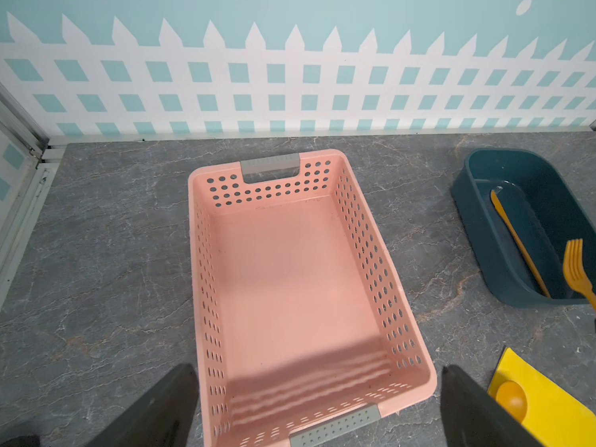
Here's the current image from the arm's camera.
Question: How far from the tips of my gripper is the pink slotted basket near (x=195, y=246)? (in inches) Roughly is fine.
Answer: 9 in

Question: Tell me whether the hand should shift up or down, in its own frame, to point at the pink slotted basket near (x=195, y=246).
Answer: down

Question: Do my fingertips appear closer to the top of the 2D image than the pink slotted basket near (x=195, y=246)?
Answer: no

